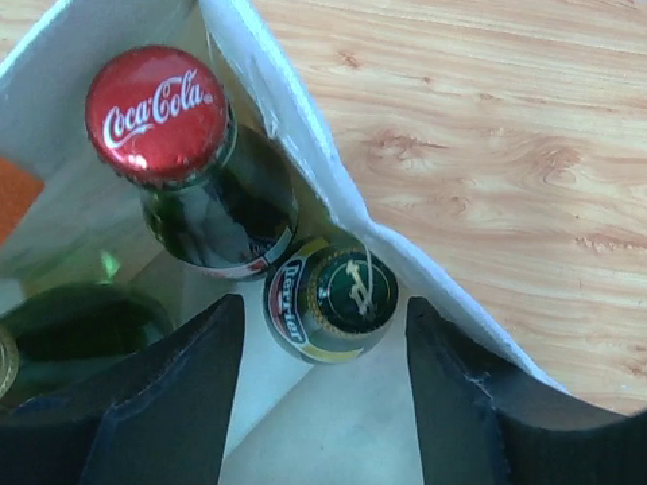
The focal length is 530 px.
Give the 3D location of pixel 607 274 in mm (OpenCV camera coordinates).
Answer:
(198, 22, 356)

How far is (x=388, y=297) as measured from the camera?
0.552ft

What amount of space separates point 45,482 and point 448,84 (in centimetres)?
36.6

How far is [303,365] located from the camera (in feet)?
1.066

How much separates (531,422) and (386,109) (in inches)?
12.81

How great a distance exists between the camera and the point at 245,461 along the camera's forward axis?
1.023ft

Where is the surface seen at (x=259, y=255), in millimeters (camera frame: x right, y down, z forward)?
(-24, 5, 198)

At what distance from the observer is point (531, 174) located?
0.364 meters

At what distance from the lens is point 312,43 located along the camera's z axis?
1.216 ft

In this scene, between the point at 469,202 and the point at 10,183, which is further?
the point at 469,202

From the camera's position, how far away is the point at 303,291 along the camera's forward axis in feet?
0.666

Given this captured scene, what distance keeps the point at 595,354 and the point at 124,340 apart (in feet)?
0.971

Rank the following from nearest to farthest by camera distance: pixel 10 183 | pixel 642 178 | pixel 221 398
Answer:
1. pixel 10 183
2. pixel 221 398
3. pixel 642 178

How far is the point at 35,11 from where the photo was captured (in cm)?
36.2

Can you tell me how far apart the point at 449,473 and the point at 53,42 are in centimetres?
10.3

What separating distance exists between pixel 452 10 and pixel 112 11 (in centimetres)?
33.6

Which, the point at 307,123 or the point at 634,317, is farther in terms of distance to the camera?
the point at 634,317

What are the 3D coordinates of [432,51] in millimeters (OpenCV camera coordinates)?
(79, -138, 375)

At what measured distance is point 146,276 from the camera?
0.330 m

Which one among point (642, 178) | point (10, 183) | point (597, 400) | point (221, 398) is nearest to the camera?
point (10, 183)

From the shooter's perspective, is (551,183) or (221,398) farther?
(551,183)

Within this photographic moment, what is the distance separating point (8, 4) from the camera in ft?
1.188
